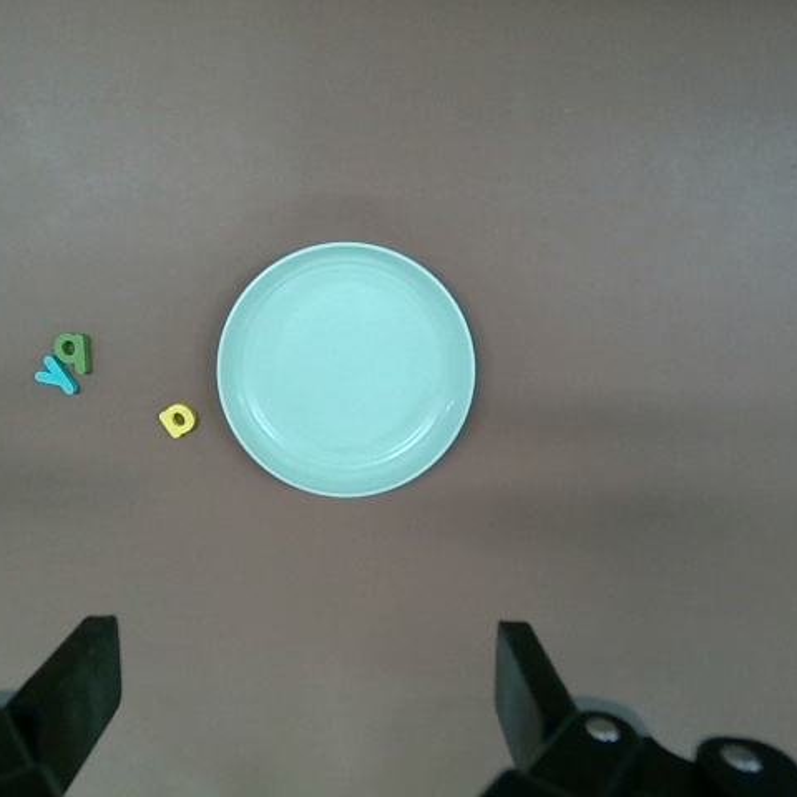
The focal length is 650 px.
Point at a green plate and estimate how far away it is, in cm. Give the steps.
Pixel: (346, 366)
Edges: (218, 369), (474, 369)
Size in the image = 474 − 218 = 256 px
True size ≈ 19.8 cm
Distance from the camera = focal length × true size / size in the image = 650 × 19.8 / 256 = 50.3 cm
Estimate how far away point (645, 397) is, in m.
0.522
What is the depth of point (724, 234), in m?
0.496
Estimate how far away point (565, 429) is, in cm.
52.8
